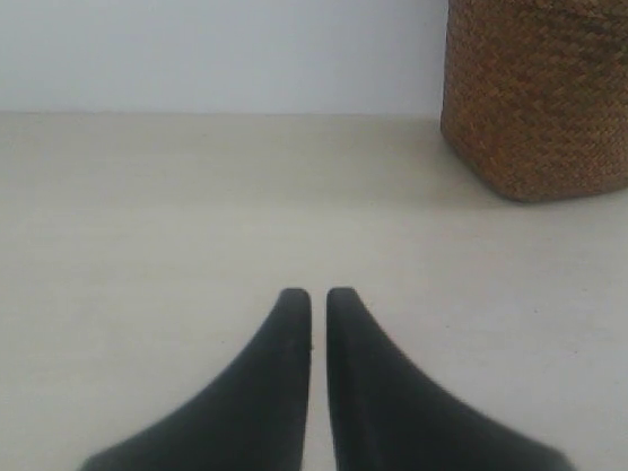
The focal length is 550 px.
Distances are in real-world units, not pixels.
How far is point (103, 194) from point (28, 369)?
8.09 inches

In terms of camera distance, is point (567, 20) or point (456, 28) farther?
point (456, 28)

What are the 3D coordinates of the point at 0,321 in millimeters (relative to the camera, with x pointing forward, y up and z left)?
(387, -57, 211)

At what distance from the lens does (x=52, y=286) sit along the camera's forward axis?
1.366ft

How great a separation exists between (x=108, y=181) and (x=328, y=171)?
21.4cm

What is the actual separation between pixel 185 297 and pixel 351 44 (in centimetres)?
37.1

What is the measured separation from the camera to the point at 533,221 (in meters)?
0.491

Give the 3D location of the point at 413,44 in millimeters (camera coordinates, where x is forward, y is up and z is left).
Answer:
(630, 221, -116)

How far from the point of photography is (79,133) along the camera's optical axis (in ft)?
2.053

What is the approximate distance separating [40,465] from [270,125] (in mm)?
437

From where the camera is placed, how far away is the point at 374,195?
0.523 meters

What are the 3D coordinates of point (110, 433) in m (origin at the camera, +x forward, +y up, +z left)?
(0.318, -0.108, 0.112)

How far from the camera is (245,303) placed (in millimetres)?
403

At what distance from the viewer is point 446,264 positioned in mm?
441

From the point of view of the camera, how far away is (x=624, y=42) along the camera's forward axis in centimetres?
41.1

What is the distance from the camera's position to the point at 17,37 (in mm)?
620

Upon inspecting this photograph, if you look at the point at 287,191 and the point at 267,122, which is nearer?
the point at 287,191

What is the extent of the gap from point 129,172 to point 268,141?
152mm

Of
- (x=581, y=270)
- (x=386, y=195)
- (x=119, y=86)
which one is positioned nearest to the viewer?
(x=581, y=270)

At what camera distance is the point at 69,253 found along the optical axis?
44.8 cm

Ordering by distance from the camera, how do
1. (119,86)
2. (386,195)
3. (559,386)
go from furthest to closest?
(119,86) → (386,195) → (559,386)

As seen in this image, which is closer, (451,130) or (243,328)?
(243,328)

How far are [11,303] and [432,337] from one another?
0.293m
